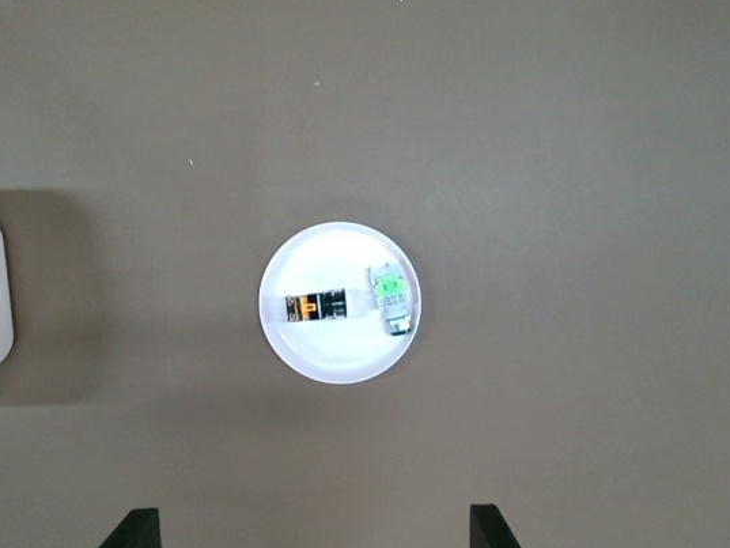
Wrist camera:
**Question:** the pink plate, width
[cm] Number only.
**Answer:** 18.5

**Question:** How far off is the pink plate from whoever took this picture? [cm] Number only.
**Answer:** 61.9

